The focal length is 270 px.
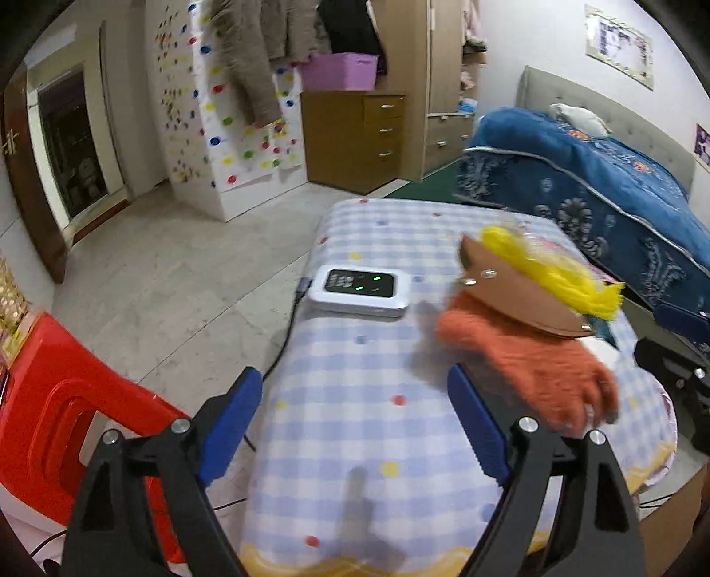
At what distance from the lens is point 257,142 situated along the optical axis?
117.9 centimetres

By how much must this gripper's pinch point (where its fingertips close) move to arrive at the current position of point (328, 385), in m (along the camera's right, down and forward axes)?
(-0.020, 0.033, 0.079)

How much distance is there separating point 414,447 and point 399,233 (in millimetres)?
280

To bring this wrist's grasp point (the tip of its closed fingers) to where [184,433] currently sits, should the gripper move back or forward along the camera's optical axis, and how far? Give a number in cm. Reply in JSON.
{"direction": "back", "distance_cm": 6.8}

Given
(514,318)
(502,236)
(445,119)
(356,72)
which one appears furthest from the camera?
(445,119)

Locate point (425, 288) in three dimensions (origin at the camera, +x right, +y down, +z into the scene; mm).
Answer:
(77, -12, 288)

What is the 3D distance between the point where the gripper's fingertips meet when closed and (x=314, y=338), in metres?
0.120

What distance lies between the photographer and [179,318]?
829 millimetres

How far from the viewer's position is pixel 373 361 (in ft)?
0.740

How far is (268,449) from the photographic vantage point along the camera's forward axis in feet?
0.579

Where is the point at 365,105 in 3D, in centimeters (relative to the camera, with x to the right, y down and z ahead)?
(5.7, -94.6, 108.7)

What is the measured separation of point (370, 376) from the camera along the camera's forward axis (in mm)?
215

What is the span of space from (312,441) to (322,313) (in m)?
0.125

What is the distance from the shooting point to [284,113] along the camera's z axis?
122.4cm

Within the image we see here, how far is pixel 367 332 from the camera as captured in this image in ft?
0.814

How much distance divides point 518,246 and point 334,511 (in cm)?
24.6

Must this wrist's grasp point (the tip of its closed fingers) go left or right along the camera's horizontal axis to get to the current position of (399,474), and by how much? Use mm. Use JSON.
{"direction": "right", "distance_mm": 31}

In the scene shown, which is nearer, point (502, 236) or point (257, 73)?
point (502, 236)

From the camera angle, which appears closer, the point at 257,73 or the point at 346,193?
the point at 257,73

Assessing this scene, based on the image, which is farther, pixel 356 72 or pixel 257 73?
pixel 356 72

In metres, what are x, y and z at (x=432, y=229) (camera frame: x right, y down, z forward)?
(0.115, -0.103, 0.379)

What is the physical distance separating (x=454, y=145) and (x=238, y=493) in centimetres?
233.1

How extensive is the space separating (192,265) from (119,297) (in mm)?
418

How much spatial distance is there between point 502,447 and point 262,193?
5.147 feet

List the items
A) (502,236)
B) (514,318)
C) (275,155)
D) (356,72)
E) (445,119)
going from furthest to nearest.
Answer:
(445,119) > (275,155) > (356,72) > (502,236) > (514,318)

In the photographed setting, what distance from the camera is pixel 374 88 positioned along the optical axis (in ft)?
4.264

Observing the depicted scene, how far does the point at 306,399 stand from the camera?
20.2cm
